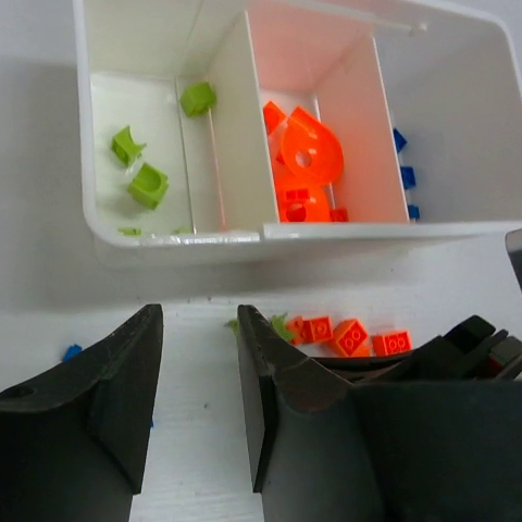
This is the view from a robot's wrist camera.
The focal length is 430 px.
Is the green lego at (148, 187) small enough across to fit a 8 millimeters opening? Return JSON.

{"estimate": false}

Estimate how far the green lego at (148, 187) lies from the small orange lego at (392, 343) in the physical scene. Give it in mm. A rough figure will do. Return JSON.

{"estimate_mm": 196}

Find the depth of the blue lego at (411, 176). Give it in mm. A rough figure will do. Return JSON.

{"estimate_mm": 327}

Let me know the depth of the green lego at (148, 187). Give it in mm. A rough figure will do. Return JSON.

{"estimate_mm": 235}

